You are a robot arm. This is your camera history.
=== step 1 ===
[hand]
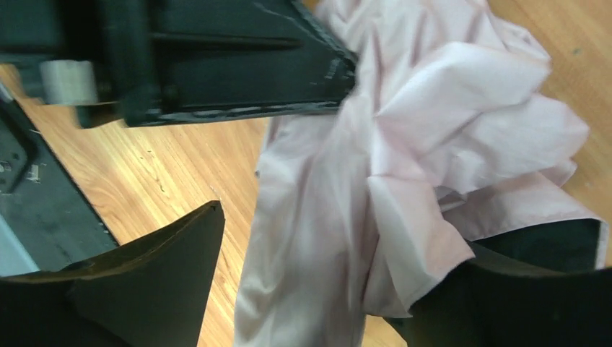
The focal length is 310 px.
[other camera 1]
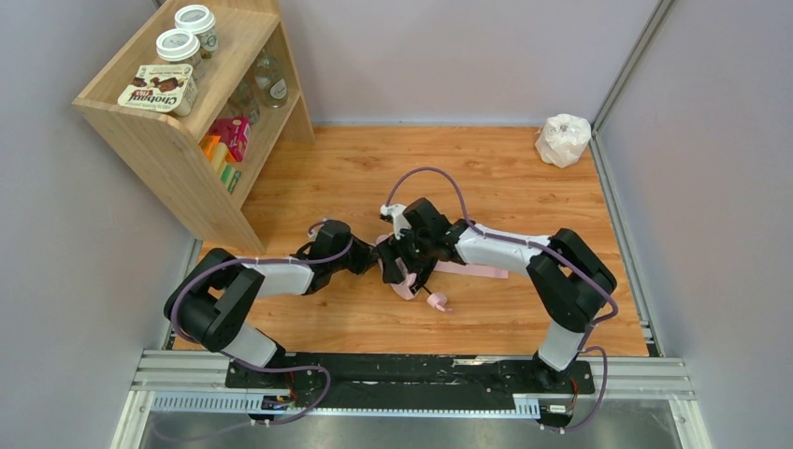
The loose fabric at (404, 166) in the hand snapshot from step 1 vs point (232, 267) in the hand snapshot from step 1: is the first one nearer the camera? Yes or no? yes
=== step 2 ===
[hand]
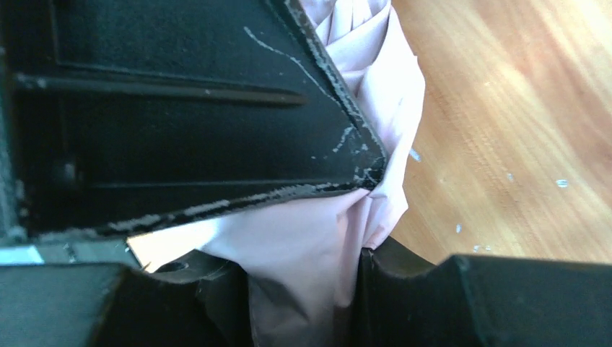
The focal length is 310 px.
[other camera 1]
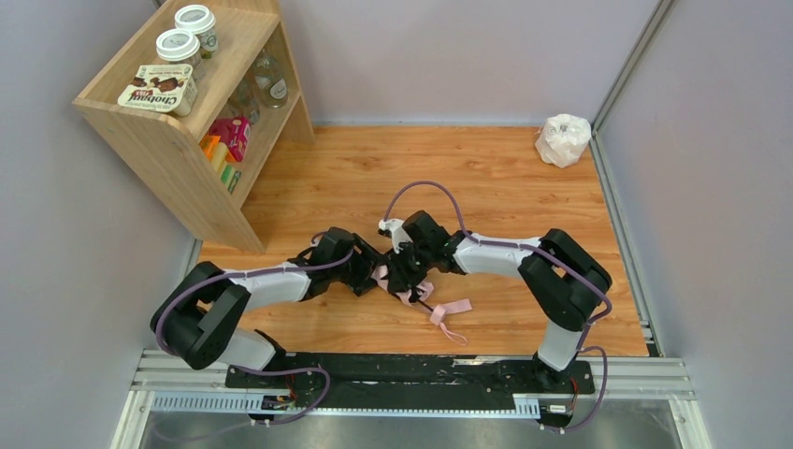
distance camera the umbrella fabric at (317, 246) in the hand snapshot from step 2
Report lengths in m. 0.085m
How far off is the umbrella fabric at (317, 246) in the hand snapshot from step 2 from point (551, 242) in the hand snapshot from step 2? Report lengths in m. 0.100m
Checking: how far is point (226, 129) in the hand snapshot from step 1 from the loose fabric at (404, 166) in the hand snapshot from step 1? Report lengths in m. 0.129m
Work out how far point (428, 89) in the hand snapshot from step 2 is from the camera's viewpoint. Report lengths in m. 0.125m
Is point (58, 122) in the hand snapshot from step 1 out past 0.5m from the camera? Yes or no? no
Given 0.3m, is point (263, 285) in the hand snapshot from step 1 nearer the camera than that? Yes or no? yes
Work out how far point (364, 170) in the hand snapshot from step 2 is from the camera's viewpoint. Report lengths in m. 0.085m
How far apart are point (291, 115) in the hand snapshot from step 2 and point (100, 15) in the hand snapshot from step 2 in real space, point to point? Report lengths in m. 0.039m
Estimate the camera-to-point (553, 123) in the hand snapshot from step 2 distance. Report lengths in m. 0.111m
